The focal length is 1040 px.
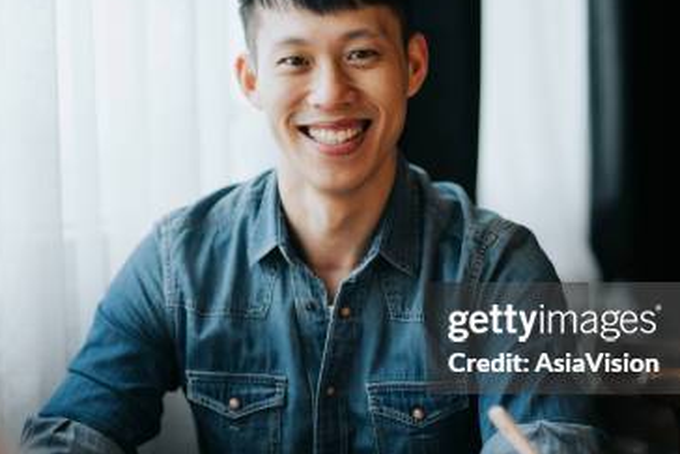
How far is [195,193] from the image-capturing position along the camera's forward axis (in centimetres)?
104

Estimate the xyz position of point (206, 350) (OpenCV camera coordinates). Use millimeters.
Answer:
(-130, 120, 1010)

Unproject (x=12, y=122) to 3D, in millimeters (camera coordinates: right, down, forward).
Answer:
(-303, -97, 955)

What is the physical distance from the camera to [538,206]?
3.36 ft

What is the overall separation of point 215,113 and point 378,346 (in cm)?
28

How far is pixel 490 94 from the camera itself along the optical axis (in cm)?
104

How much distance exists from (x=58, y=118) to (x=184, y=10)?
0.53ft

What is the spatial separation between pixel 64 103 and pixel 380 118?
30 cm

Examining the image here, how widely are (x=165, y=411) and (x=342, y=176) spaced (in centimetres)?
29

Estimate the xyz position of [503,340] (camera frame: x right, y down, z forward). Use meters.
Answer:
(0.15, 0.10, 0.93)

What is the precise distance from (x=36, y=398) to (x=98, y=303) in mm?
109

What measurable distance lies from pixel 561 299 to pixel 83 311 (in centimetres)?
46

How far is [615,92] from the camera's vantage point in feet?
3.35

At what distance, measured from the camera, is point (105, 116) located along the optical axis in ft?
3.28

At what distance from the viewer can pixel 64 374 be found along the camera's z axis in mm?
1008

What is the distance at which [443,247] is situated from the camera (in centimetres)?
102

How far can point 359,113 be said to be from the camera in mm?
1020

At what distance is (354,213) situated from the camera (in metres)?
1.05
